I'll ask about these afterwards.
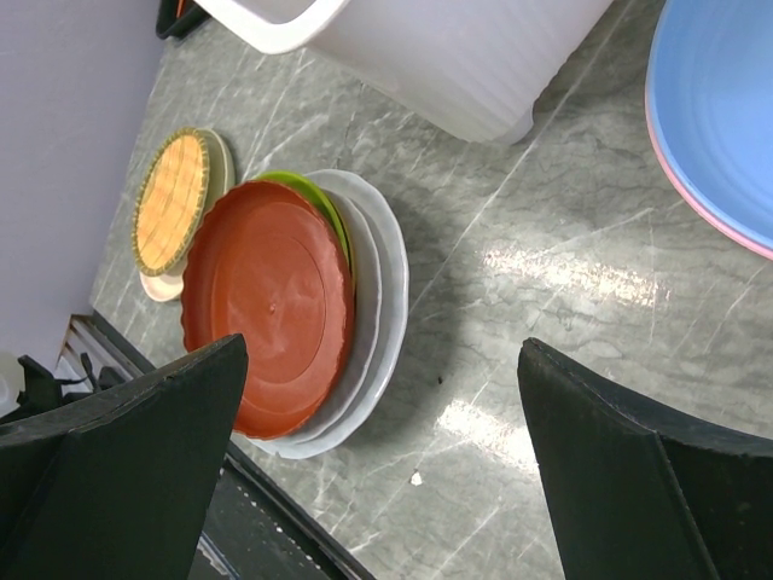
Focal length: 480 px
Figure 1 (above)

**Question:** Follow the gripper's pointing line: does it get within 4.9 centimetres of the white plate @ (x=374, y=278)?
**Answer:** no

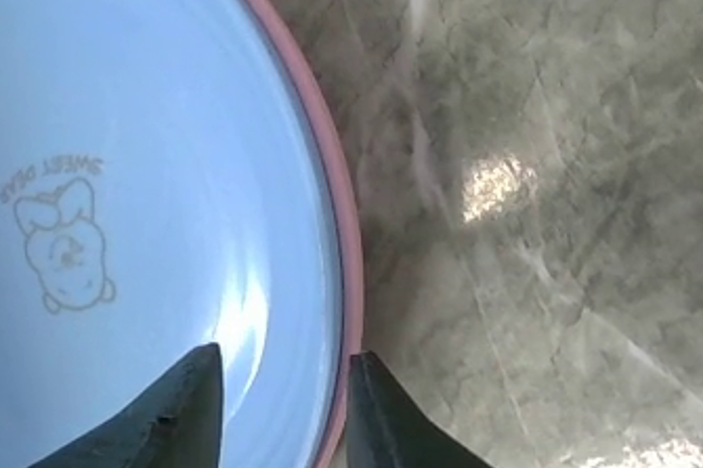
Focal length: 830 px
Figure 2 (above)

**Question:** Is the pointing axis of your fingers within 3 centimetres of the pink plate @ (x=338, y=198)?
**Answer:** yes

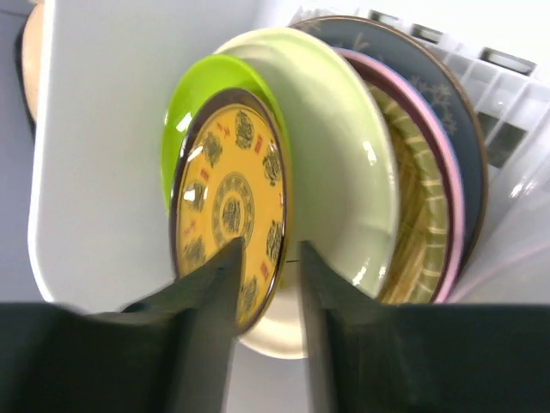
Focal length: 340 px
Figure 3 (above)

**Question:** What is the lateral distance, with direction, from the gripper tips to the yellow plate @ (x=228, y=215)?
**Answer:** 2.9 centimetres to the left

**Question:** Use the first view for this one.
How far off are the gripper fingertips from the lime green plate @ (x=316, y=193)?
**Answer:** 18.5 centimetres

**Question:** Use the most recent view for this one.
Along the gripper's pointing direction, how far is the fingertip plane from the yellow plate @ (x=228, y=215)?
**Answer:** 5.1 centimetres

